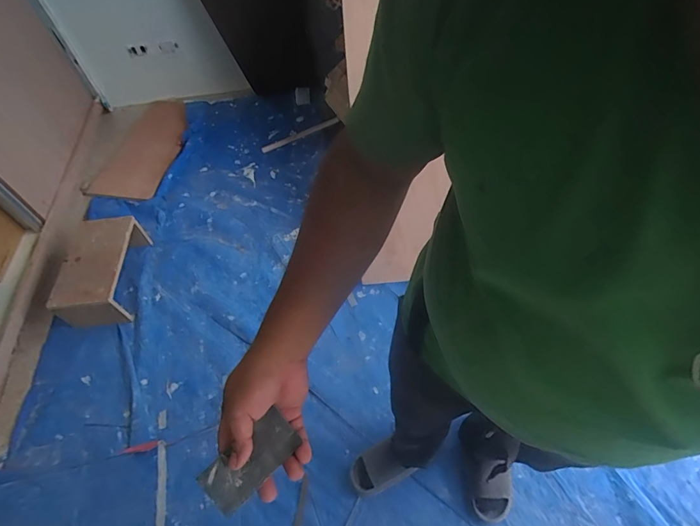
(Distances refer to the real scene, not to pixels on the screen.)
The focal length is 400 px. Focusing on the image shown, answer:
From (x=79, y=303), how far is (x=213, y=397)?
1.927ft

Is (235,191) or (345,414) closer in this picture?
(345,414)

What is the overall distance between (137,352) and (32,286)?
61.8 cm

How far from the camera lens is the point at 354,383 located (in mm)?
1346

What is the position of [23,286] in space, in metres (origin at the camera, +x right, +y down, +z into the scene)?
(-1.332, 0.097, 1.626)

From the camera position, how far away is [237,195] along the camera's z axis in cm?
181.4

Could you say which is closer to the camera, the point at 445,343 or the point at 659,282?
the point at 659,282

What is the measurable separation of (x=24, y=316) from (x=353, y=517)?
144.1cm

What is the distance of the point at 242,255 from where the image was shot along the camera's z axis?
1632 millimetres

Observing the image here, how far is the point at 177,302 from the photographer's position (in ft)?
5.04

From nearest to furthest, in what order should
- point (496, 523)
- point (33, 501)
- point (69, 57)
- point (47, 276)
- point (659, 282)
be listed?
point (659, 282)
point (496, 523)
point (33, 501)
point (47, 276)
point (69, 57)

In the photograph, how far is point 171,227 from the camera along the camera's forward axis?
69.00 inches

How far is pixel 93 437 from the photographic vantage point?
128.1 cm

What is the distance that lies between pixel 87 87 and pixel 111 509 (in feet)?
7.02

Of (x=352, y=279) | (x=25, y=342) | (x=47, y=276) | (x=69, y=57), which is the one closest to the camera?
(x=352, y=279)

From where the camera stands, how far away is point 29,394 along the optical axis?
1.40 meters

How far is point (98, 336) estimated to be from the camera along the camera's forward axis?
147.5cm

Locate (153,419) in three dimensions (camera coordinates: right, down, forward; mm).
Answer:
(-642, 511, 1300)

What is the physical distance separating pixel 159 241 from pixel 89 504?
99.2 cm

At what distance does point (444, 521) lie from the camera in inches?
43.31

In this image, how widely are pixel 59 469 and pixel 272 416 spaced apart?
123.5cm

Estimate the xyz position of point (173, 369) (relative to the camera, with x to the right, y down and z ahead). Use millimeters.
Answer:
(-619, 375, 1401)

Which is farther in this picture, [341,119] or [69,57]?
[69,57]
